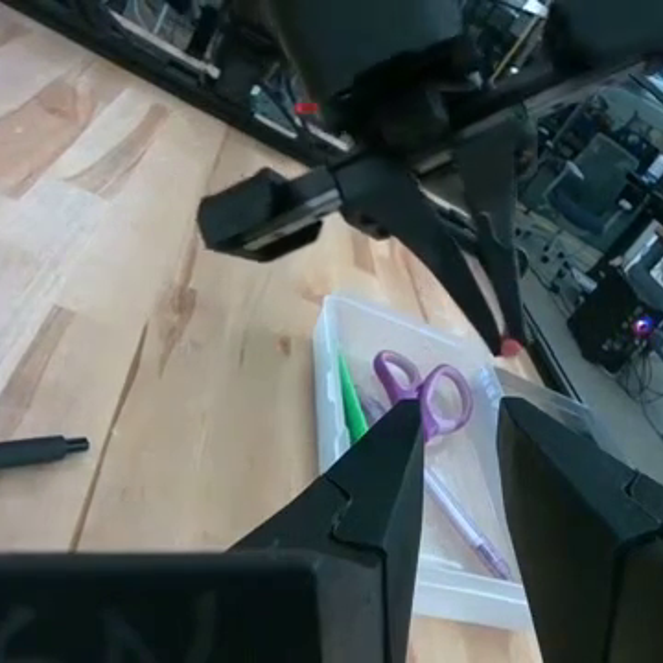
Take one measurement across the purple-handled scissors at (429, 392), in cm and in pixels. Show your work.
Physical span ≈ 7.3 cm
Edges: (391, 349), (461, 427)
Span in pixels = √((461 − 391)² + (427 − 349)²) = 105 px
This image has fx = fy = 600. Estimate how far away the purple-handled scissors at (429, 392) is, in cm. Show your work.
Distance = focal length × physical span / span in pixels = 600 × 7.3 / 105 = 41.7 cm
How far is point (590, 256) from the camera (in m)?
4.16
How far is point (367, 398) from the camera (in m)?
0.38
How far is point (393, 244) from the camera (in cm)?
65.4
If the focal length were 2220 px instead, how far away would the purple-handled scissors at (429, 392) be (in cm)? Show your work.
Distance = focal length × physical span / span in pixels = 2220 × 7.3 / 105 = 154.3 cm
